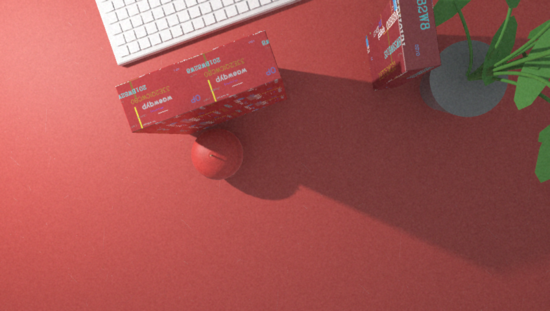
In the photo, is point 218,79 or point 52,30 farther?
point 52,30

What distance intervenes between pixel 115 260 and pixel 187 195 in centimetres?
17.3

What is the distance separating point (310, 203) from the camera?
2.101 ft

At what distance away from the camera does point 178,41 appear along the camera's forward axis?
2.058 ft

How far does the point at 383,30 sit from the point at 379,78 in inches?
3.34

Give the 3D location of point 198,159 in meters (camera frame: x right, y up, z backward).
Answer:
(-0.115, -0.005, -0.577)

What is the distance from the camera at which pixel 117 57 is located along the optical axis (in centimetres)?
63.4

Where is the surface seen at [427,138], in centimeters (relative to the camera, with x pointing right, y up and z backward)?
(24.9, 2.8, -62.4)

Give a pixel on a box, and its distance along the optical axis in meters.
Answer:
(403, 43), 0.438 meters

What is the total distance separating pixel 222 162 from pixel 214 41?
0.695 ft

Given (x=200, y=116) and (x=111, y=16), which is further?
(x=111, y=16)

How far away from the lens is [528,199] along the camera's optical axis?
0.619 m

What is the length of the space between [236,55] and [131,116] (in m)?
0.134

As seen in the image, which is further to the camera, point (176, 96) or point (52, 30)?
point (52, 30)

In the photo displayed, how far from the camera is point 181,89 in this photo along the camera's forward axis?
16.47 inches

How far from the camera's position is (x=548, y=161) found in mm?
330

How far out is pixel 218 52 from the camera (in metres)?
0.414

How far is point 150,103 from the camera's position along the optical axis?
1.381 ft
